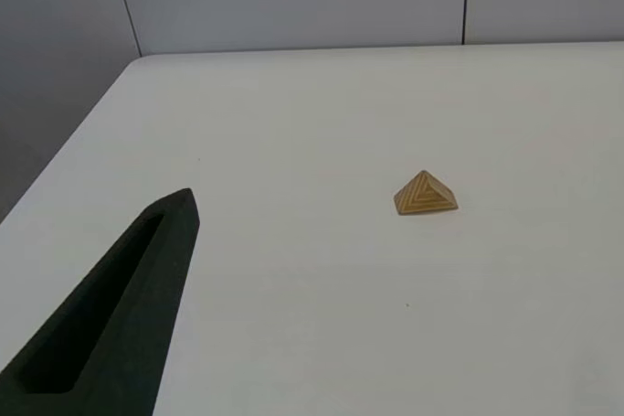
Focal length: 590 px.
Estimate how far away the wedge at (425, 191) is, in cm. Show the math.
Physical span: about 4.4 cm
Endpoints: (393, 196), (449, 189)
Span in the image = sqrt((449 - 393)^2 + (196 - 189)^2) = 56 px
Depth = focal length * physical span / span in the image = 590 * 4.4 / 56 = 46.4 cm
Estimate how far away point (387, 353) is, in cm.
35.8
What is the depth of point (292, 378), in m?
0.347
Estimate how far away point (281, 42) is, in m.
0.715
